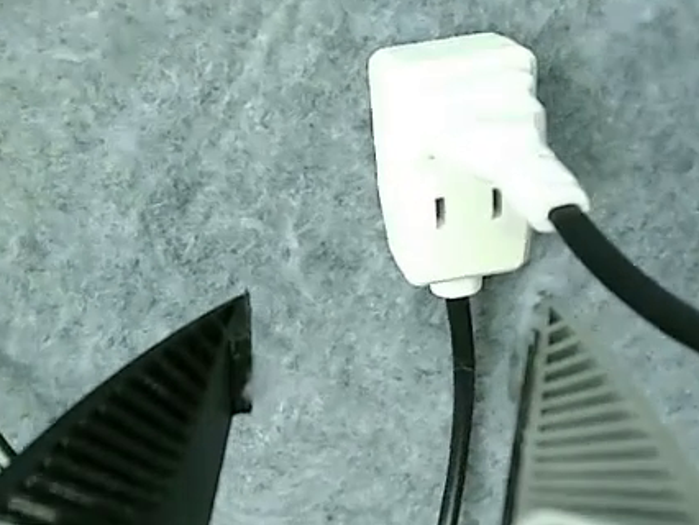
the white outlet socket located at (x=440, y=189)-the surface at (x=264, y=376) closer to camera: white outlet socket located at (x=440, y=189)
